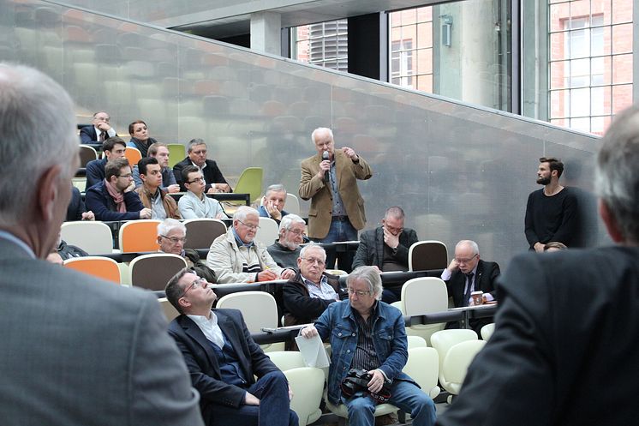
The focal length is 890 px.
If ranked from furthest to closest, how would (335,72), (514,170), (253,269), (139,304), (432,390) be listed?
(335,72), (514,170), (253,269), (432,390), (139,304)

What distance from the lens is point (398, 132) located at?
28.5 ft

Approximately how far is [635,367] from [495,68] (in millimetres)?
10617

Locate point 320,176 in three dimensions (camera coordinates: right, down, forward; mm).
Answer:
(11, -311, 7543)

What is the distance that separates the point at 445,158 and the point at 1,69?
7.45m

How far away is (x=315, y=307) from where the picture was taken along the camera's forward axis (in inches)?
212

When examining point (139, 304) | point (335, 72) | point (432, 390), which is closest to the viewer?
point (139, 304)

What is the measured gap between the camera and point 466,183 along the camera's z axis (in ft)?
26.9

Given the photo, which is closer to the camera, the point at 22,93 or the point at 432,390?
the point at 22,93

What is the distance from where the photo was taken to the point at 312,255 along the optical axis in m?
5.64

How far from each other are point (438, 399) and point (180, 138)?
7.08m

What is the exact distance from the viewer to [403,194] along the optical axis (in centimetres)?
862

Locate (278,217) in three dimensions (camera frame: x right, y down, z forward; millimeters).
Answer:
(-360, 38, 7891)

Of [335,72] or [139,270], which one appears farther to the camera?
[335,72]

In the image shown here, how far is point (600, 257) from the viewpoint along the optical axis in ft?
3.13

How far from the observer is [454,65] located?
447 inches

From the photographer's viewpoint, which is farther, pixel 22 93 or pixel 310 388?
pixel 310 388

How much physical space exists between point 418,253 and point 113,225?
2416 millimetres

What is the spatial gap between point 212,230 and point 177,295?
276 cm

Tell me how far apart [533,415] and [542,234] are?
652 cm

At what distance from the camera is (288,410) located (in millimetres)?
4219

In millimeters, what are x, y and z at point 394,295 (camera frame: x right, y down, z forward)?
(543, 596, 6469)

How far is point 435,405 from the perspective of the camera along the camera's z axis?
5.19 m
